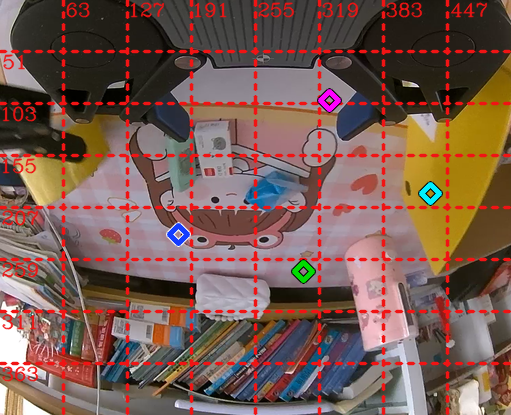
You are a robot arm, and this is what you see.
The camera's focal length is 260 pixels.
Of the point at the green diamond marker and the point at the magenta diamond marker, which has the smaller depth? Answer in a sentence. Checking the point at the green diamond marker against the point at the magenta diamond marker, the one with less depth is the point at the magenta diamond marker.
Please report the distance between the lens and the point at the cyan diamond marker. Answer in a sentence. Measured from the camera, the point at the cyan diamond marker is 19.7 cm away.
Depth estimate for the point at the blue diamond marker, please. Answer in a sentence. Looking through the camera, the point at the blue diamond marker is about 34.2 cm away.
